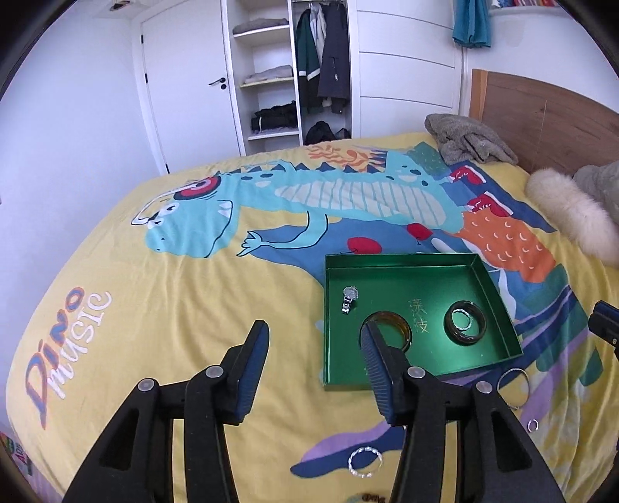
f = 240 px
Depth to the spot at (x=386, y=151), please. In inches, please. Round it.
35 inches
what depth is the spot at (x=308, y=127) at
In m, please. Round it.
1.50 metres
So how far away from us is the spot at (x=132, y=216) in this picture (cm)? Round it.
68 centimetres
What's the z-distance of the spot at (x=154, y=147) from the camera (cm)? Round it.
176 centimetres
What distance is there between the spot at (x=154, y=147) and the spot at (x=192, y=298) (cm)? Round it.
230 centimetres
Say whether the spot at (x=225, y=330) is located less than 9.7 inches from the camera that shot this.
Nope
